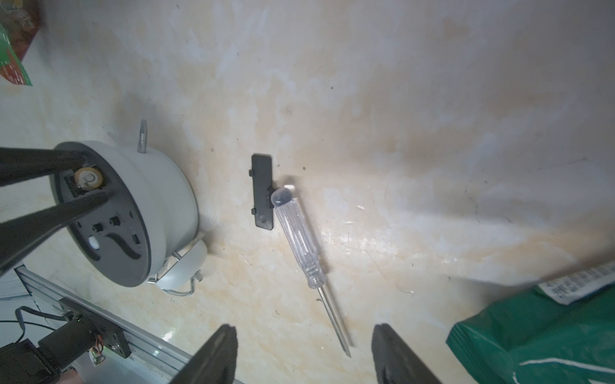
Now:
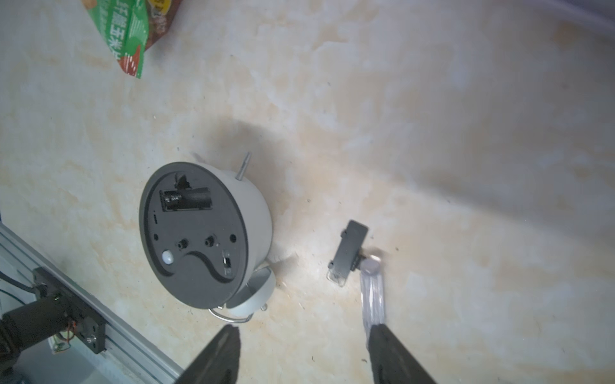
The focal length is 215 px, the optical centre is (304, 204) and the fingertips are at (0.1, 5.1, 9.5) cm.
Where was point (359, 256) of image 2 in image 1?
[271, 190]
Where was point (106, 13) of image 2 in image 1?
out of view
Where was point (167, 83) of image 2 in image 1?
[64, 82]
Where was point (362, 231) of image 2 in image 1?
[267, 162]
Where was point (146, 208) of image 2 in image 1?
[60, 197]
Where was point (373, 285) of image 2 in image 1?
[287, 215]
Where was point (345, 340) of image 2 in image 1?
[295, 284]
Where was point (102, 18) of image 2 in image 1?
out of view
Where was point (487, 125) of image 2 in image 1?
out of view
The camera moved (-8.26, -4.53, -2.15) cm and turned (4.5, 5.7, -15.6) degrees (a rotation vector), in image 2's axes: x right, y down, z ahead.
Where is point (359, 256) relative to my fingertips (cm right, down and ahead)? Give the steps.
Same point in image 1: (271, 190)
Lens distortion: small
Without the rotation = (271, 190) rotated by (-4.5, -5.7, 15.6) degrees = (252, 195)
Parallax in x = 252 - 359 = -107 px
Pixels from centre = 252 - 304 = -52 px
Depth = (focal length * move right - pixels from centre * move ahead) / parallax = (215 * (-8.26) - (-52) * (-2.15)) / (-107) = (-1775.9 - 111.8) / (-107) = -1887.7 / (-107) = 17.6 cm
Right of the camera ~ 4.5 cm
Down from the camera ~ 4.0 cm
Offset = (right, down, depth) - fingertips = (4.5, 4.0, 17.6) - (0.1, 5.1, 9.5) = (4.4, -1.1, 8.1) cm
If I closed now, would that point be between the fingertips? no
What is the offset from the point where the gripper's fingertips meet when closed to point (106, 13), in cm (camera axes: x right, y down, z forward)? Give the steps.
Same point in image 1: out of view, so can't triangulate
Depth by eye ~ 16.8 cm
Right of the camera ~ -15.4 cm
Down from the camera ~ -13.9 cm
Offset = (right, down, depth) - fingertips = (-15.4, -13.9, 16.8) - (0.1, 5.1, 9.5) = (-15.5, -19.0, 7.3) cm
If I closed now, would that point be between the fingertips? no
